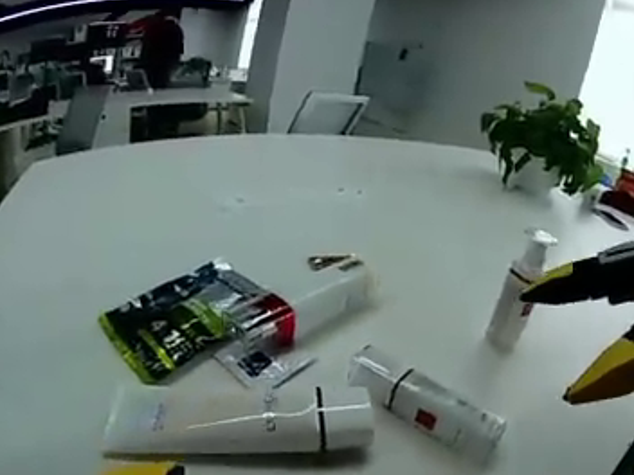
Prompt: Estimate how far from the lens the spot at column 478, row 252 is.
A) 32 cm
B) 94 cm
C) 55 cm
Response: C

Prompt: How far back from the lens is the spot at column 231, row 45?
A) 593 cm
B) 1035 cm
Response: A

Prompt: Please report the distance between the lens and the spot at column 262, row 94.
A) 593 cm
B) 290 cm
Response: B

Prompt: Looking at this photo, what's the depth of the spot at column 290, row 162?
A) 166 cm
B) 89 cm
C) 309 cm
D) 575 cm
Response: B

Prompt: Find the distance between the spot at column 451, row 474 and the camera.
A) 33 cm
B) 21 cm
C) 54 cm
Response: B

